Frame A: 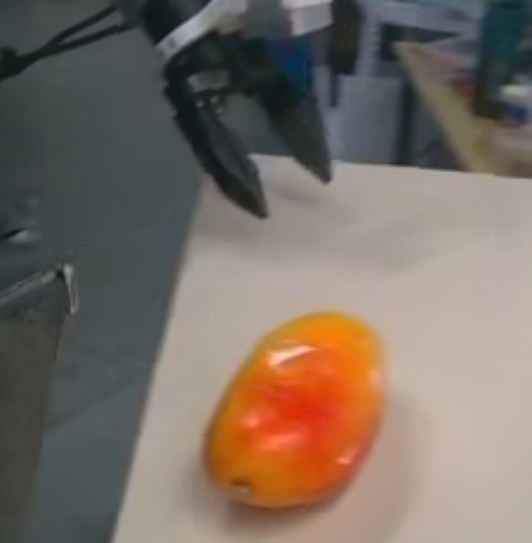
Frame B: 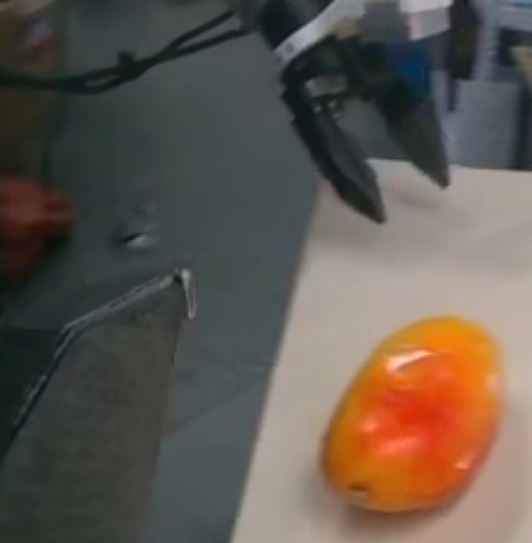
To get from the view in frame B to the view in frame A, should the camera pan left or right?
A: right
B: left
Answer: A
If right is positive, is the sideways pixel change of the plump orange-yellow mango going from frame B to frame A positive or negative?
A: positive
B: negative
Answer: B
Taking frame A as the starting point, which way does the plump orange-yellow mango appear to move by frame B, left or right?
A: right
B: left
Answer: A
